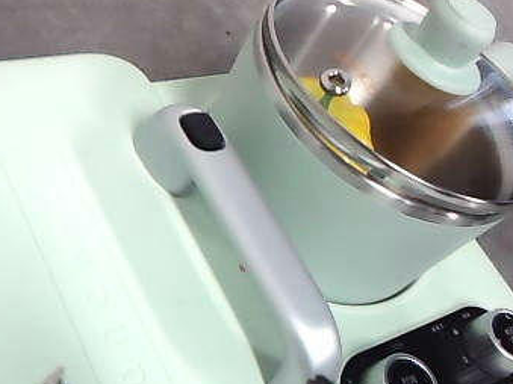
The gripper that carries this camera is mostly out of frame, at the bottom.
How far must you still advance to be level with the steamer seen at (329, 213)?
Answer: Approx. 18.2 cm.
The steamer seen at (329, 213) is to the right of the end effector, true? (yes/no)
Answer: Yes.
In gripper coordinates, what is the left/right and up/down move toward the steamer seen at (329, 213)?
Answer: 6.4 cm to the right; 2.8 cm down.
